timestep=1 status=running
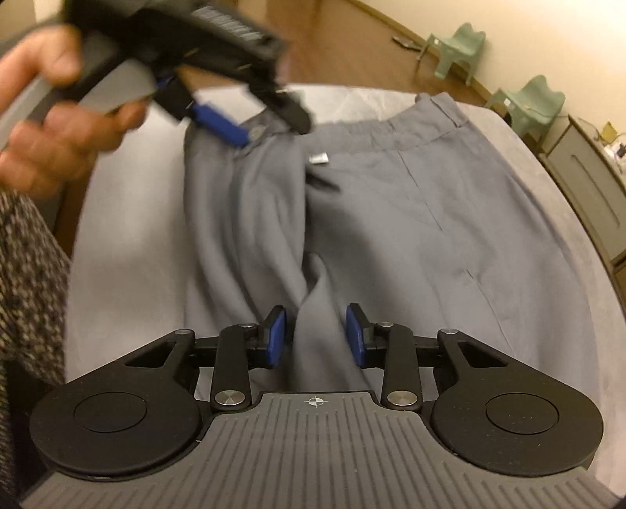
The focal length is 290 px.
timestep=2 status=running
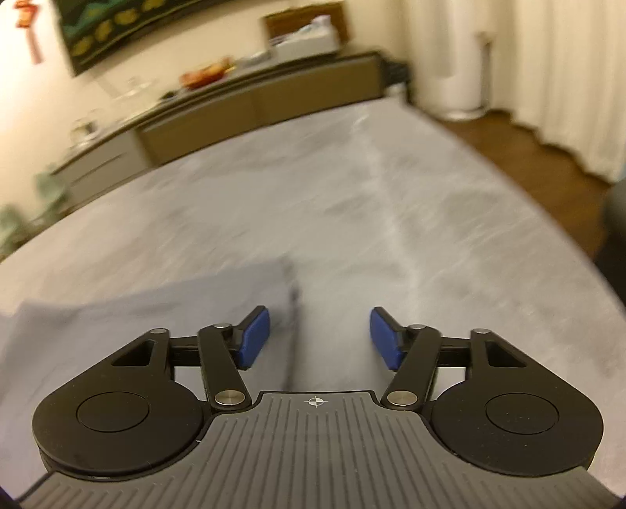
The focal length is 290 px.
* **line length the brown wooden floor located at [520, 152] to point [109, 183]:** 7.0 feet
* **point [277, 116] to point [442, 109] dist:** 3.0 feet
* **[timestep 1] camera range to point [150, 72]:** 0.4 feet
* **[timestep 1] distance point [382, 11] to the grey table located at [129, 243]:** 10.6 feet
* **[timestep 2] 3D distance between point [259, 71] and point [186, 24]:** 1.9 feet
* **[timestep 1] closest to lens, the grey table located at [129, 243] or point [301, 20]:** the grey table located at [129, 243]
